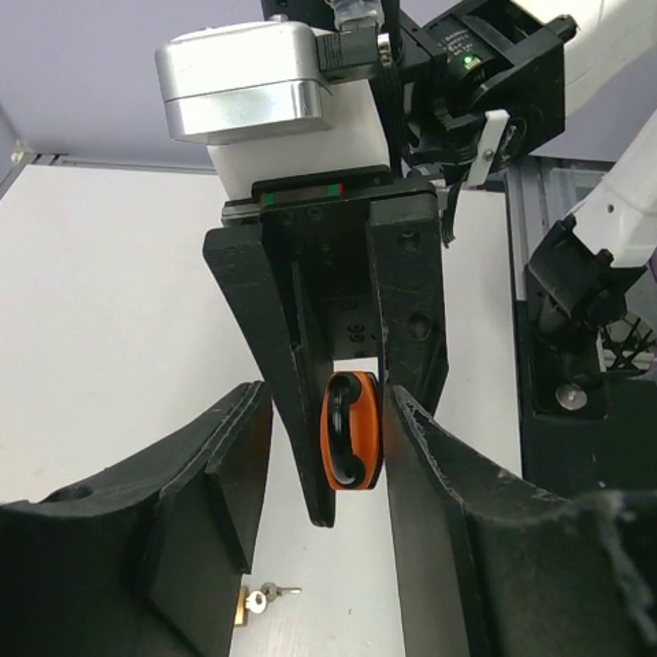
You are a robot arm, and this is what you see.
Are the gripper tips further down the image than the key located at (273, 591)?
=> no
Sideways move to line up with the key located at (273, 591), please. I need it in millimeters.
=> left by 53 millimeters
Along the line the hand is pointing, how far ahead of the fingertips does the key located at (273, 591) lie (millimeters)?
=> 30 millimeters
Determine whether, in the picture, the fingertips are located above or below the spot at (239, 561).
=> above
